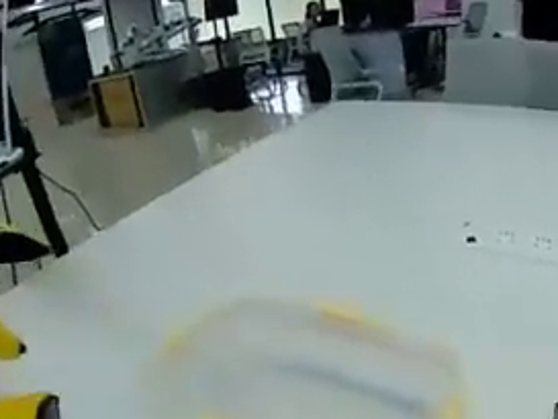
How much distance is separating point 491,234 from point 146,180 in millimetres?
2998

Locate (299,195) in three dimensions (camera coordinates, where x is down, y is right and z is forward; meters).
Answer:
(-0.021, 0.030, 0.628)

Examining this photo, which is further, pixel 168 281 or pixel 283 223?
pixel 283 223

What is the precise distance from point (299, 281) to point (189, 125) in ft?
14.163

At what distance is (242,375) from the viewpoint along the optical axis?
13.08 inches

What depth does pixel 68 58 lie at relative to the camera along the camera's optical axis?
208.53 inches

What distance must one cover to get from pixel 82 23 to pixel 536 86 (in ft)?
20.099

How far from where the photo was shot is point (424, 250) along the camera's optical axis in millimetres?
443

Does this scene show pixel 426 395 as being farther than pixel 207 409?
No

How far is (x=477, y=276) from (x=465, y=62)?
2.415 ft

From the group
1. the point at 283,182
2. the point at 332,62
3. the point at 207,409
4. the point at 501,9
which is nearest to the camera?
the point at 207,409

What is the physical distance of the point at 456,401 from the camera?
0.868 feet

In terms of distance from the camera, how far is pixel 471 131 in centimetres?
76.3

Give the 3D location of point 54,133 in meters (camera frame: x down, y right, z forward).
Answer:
(-1.024, -3.126, 5.334)

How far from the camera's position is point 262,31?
534.8 centimetres

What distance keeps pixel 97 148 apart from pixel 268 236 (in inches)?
172.32

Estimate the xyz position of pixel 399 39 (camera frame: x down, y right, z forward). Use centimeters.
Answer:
(-142.4, 100.2, 331.4)

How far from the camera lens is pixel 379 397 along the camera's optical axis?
0.286 metres

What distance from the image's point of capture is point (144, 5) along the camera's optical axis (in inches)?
222.58

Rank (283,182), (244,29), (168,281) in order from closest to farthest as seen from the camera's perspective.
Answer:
(168,281)
(283,182)
(244,29)

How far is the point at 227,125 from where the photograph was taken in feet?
13.983

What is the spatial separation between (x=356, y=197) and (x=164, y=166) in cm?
300.3

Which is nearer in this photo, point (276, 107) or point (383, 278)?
point (383, 278)
